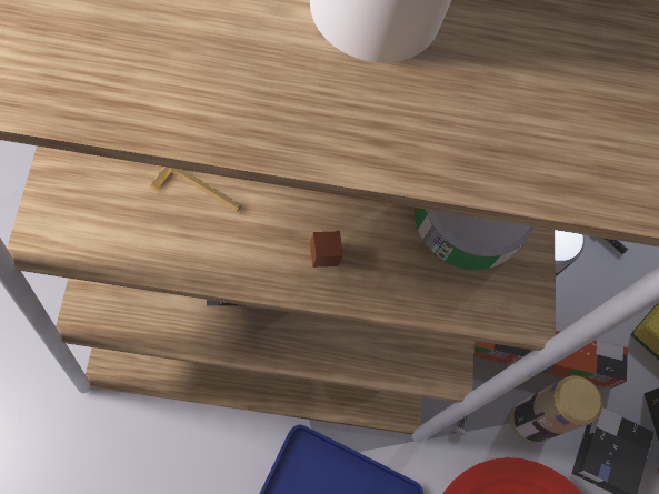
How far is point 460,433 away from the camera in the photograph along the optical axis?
2.939ft

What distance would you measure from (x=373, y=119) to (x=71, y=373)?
0.52 meters

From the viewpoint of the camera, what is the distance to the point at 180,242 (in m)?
0.54

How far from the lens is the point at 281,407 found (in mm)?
872

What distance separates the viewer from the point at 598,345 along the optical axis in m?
0.94

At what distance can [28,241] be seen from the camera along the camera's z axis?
0.52 m

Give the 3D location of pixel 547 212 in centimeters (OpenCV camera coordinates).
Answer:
(10.8, -1.7, 37.7)

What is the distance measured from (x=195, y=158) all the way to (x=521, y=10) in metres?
0.20

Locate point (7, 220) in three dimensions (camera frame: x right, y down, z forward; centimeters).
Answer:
(-40.7, -3.4, 92.3)

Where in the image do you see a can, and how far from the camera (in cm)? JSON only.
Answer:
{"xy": [556, 410], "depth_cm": 79.9}

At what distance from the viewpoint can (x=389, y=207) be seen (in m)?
0.58

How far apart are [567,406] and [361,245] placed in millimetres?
368

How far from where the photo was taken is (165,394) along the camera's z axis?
2.810 feet

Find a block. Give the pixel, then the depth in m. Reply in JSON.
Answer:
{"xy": [326, 249], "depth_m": 0.533}

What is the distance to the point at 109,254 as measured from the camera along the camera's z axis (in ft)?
1.73

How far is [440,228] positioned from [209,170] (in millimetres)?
224
